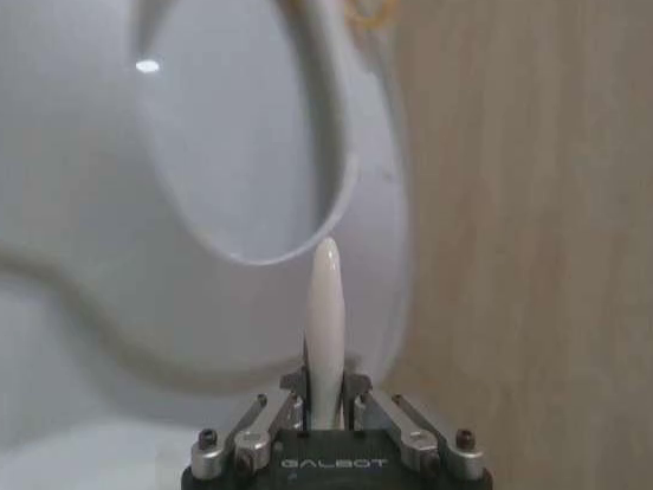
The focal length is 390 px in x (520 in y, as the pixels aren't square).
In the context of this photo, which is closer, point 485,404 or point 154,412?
point 154,412

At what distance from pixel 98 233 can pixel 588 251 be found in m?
0.596

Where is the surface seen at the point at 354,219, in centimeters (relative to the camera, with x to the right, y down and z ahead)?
(2.6, -1.7, 36.2)

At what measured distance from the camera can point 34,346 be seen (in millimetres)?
228

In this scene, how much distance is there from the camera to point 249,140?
1.269ft

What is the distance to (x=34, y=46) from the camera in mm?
217

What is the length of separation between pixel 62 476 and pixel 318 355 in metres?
0.180

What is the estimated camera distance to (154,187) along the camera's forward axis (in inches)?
9.75

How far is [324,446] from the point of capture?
12.6cm

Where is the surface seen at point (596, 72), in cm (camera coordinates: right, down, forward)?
(41.3, -19.7, 60.6)

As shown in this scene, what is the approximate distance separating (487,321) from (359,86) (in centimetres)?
37.2

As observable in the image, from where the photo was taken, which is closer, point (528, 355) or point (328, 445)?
point (328, 445)

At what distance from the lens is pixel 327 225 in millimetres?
349

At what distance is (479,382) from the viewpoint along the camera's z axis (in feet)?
1.989

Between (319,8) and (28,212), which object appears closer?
(28,212)

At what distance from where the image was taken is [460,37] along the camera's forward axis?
835 millimetres

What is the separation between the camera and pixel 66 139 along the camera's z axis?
0.729ft

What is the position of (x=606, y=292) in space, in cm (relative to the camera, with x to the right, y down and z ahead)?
(37.0, 4.8, 51.6)

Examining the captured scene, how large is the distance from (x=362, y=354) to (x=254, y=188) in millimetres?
163

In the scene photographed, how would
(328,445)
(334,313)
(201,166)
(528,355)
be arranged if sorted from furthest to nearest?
(528,355), (201,166), (334,313), (328,445)

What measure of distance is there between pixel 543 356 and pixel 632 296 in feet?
0.390

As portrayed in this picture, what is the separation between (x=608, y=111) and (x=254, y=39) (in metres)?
0.516

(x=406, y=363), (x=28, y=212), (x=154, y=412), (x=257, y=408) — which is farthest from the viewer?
(x=406, y=363)
